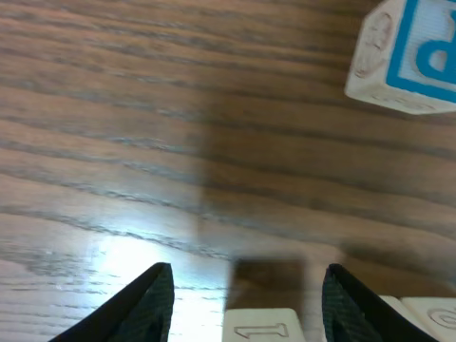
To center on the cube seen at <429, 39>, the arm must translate right.
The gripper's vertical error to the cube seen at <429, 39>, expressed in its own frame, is 6.8 centimetres up.
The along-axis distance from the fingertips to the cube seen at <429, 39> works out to 2.0 centimetres.
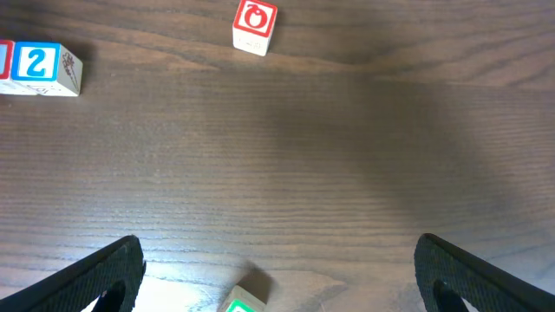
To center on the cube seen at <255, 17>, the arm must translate left.
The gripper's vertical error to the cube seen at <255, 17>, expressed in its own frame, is 7.8 centimetres up.
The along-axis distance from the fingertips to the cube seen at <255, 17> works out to 17.4 centimetres.
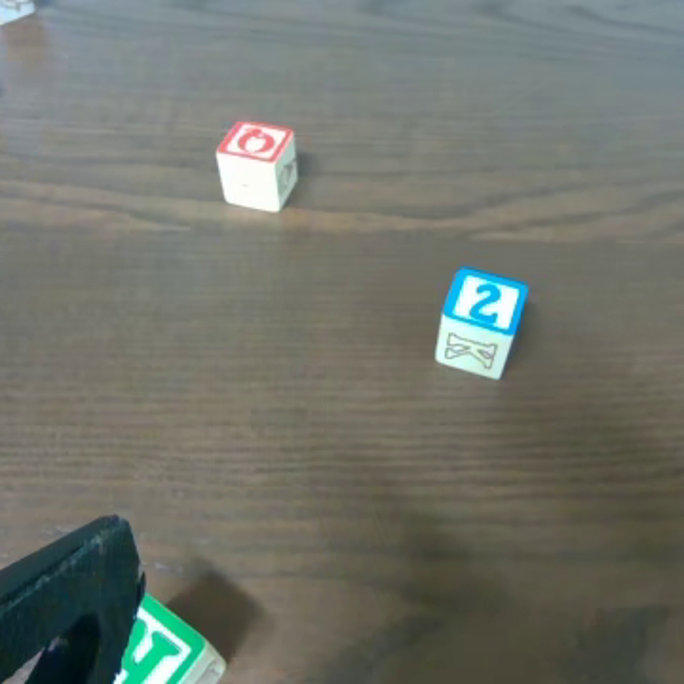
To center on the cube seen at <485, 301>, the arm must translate right.
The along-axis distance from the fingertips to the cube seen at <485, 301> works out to 15.9 centimetres.
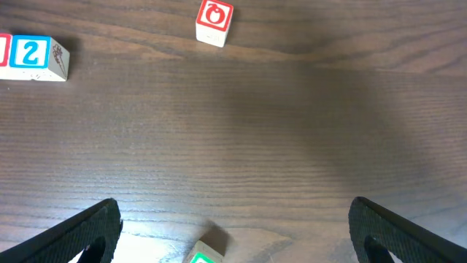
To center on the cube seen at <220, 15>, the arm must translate left.
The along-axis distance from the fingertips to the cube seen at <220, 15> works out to 17.4 centimetres.
